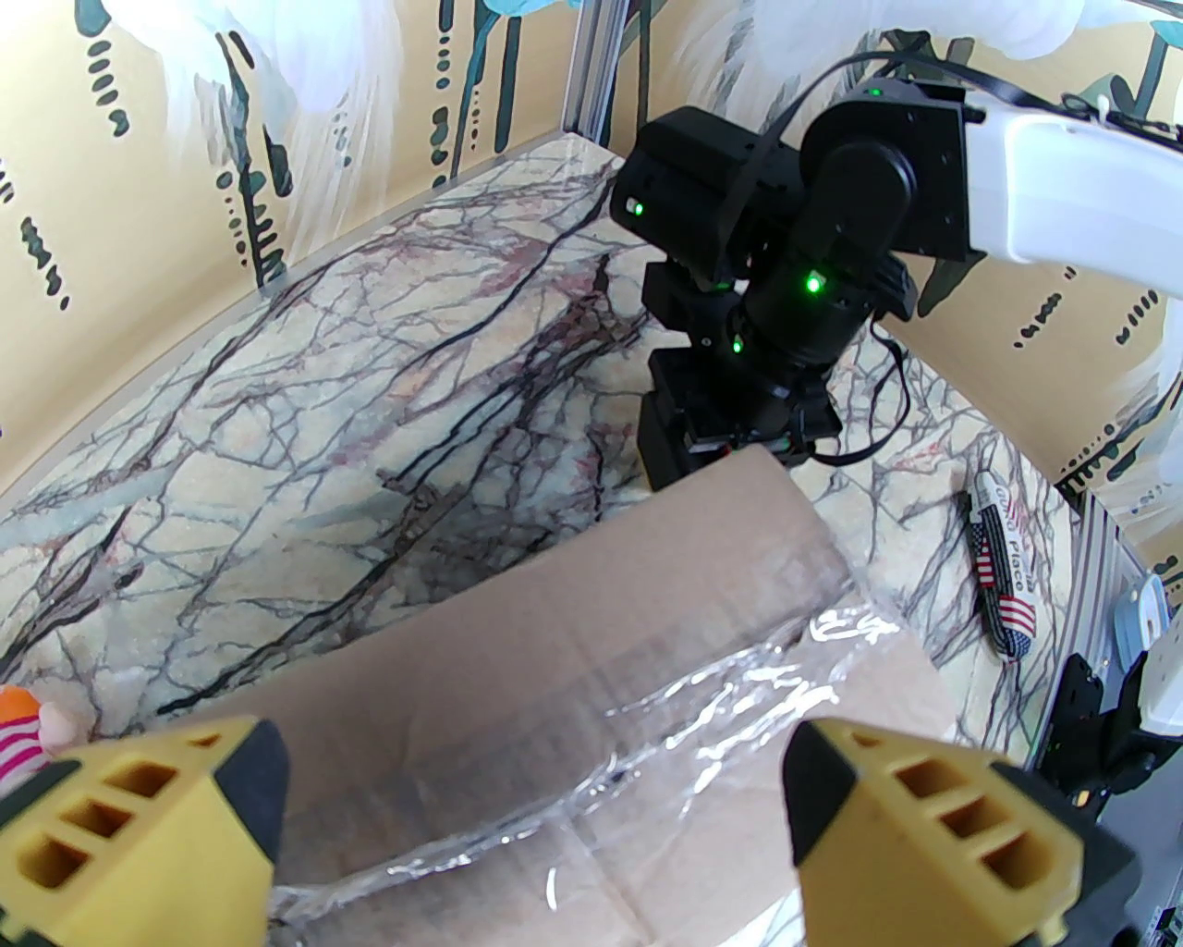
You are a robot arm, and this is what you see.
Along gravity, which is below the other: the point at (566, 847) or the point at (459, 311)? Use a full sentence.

The one that's lower is the point at (459, 311).

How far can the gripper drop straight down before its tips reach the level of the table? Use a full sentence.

To bring its tips level with the table, the hand must descend 23.5 cm.

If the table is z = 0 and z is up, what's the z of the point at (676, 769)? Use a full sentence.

Relative to the table, the height of the point at (676, 769) is 17.1 cm.

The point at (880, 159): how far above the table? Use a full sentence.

The point at (880, 159) is 26.6 cm above the table.

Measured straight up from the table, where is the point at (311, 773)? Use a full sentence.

Measured up from the table, the point at (311, 773) is at 16.7 cm.

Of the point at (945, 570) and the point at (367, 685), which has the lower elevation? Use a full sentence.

The one that's lower is the point at (945, 570).

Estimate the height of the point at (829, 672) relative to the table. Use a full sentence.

The point at (829, 672) is 17.1 cm above the table.

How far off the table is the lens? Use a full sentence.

The camera is 33.7 cm above the table.

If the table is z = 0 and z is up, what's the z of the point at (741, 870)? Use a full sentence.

Relative to the table, the height of the point at (741, 870) is 16.9 cm.

